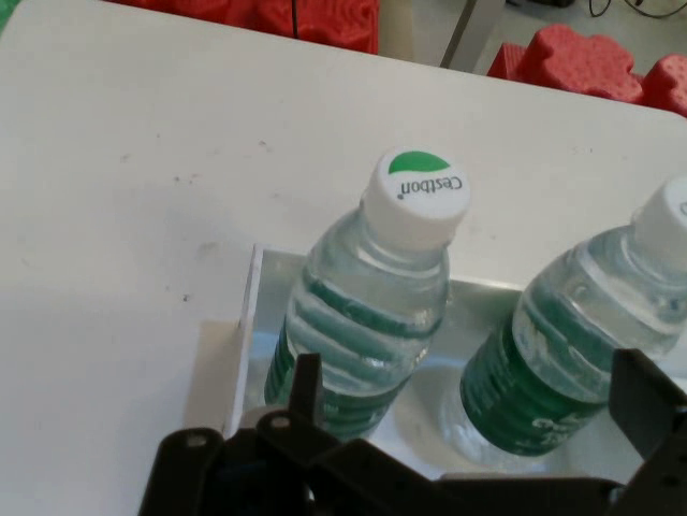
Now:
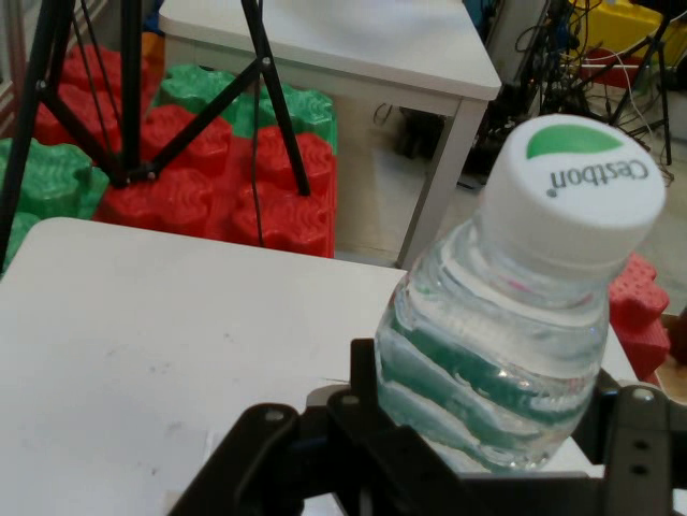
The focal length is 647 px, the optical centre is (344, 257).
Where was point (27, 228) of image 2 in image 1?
[12, 8]
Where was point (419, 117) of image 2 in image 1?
out of view
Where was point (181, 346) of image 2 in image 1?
[209, 154]
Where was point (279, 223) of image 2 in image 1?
[316, 16]
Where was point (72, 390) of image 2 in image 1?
[80, 201]
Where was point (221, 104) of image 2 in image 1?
out of view
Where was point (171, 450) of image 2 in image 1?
[205, 275]
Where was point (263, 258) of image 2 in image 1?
[301, 53]
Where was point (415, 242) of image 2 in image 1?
[458, 59]
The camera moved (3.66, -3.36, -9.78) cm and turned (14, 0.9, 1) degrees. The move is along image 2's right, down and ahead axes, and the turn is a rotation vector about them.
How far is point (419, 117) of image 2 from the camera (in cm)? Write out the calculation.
Same point in image 1: out of view, so can't triangulate
Estimated depth ≈ 195.1 cm
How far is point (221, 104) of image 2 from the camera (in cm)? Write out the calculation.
Same point in image 1: out of view, so can't triangulate
Estimated depth ≈ 76.2 cm
